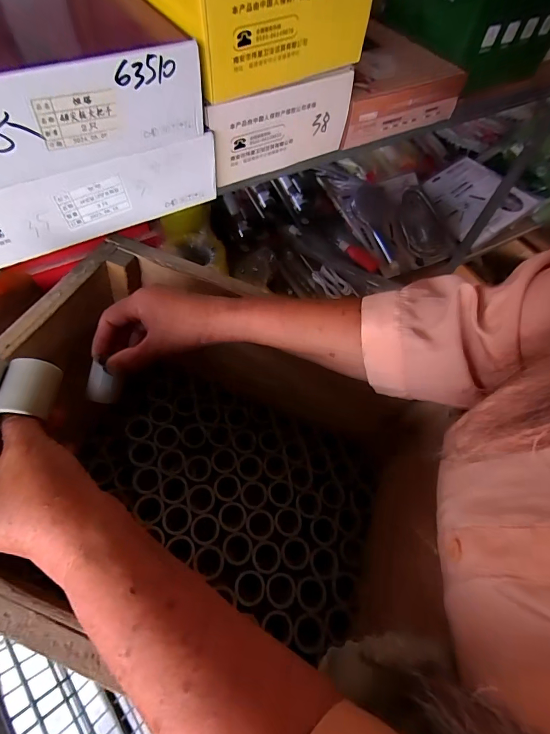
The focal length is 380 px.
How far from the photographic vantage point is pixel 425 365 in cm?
31.1

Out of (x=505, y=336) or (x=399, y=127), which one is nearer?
(x=505, y=336)

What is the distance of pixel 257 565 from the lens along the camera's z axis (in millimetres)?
420

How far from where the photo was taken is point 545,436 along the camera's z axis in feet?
0.703

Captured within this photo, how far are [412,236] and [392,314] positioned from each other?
32.62 inches

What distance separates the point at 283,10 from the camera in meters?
0.289

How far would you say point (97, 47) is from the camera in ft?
2.135

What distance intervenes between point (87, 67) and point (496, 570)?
0.394m

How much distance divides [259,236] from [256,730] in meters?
0.976

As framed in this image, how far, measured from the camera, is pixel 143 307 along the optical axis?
1.051 ft

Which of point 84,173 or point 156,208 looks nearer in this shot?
point 84,173

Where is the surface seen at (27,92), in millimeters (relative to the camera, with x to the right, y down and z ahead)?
(-165, -184, 238)

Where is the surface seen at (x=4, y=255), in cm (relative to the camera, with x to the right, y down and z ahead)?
(-23.5, -9.9, 32.2)

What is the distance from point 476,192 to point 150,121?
1117 millimetres

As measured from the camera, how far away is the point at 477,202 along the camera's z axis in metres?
1.077

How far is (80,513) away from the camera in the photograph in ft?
0.650

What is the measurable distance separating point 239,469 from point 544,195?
120.5 centimetres

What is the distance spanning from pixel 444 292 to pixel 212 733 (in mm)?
323

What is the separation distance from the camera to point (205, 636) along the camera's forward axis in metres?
0.185

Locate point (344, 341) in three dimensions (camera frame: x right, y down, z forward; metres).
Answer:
(0.059, -0.024, 0.324)

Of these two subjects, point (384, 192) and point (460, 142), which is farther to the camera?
point (460, 142)

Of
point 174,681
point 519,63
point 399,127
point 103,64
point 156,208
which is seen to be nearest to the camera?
point 174,681

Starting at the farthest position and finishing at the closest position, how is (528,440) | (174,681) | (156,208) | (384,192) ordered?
(384,192) → (156,208) → (528,440) → (174,681)
